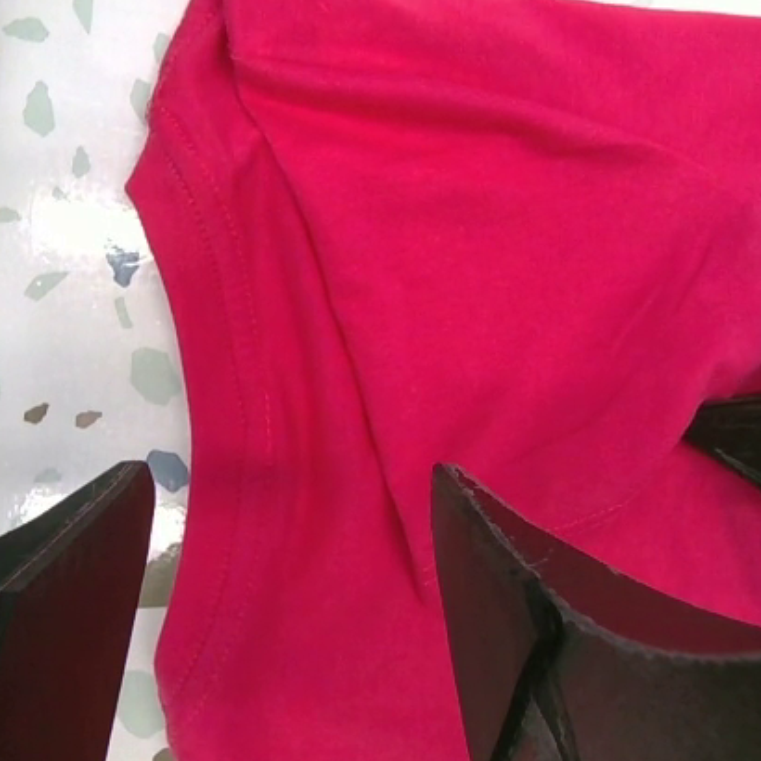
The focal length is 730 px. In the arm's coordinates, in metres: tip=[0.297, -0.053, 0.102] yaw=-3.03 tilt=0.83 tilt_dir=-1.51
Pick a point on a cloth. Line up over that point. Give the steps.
Cloth: pixel (479, 231)
Where the gripper would land: (286, 431)
Error right in the image ≈ 0.064 m
Error up in the image ≈ 0.064 m
Image right, in the arm's axes = (cos(yaw), sin(yaw)) = (cos(-3.03), sin(-3.03)) = (-0.994, -0.111)
Image up, in the arm's axes = (-sin(yaw), cos(yaw)) = (0.111, -0.994)
Move = error right · image right + error up · image up = 0.064 · (-0.994, -0.111) + 0.064 · (0.111, -0.994) = (-0.057, -0.071) m
New position = tip + move = (0.297, -0.053) + (-0.057, -0.071) = (0.240, -0.124) m
Distance to move = √((-0.057)² + (-0.071)²) = 0.091 m
Lined up to begin with (within 0.02 m)? 0.091 ≥ 0.02, so no
